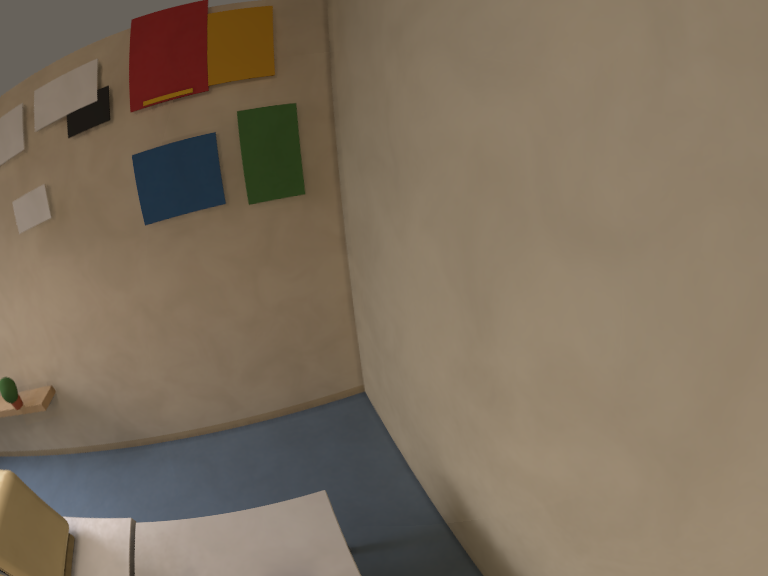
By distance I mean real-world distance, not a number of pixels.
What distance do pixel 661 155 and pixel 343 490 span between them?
2.183 m

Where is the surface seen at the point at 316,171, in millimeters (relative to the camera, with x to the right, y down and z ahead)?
(-406, -700, 1703)

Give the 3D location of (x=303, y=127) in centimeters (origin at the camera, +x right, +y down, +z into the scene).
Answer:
(-47.1, -93.9, 156.3)

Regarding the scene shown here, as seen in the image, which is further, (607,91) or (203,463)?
(203,463)

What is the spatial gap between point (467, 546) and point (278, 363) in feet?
5.769

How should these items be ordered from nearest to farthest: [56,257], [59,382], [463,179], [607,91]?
[607,91], [463,179], [56,257], [59,382]

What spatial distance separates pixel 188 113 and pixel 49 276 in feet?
4.735

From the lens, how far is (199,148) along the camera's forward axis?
1320 millimetres

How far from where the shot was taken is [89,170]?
1075 mm

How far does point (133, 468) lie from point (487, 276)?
2.939 metres

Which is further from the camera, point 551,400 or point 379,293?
point 379,293

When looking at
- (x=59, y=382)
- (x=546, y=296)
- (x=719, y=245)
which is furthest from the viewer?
(x=59, y=382)

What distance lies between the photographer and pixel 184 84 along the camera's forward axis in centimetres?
112.8

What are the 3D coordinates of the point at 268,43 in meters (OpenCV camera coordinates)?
(-0.644, -1.364, 1.218)

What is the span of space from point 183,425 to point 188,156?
2.041 m

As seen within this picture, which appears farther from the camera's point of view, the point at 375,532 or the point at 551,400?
the point at 375,532

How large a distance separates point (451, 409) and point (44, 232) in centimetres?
255.5

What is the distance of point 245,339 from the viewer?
1.921 metres

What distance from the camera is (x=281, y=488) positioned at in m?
1.679

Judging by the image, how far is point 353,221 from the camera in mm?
1705

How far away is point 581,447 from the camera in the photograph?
0.517m

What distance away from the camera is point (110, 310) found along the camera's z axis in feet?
4.657

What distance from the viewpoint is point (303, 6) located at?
1.215m
